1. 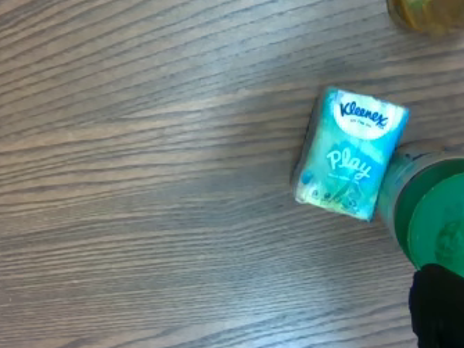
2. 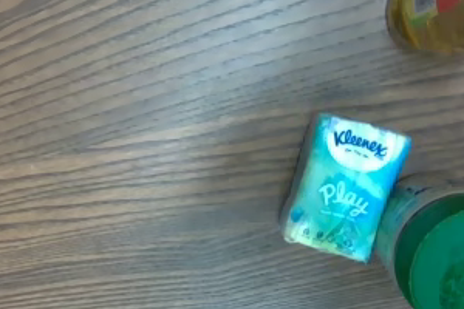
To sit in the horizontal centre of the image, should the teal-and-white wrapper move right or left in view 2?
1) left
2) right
1) left
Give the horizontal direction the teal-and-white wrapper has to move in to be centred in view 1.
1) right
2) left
2) left
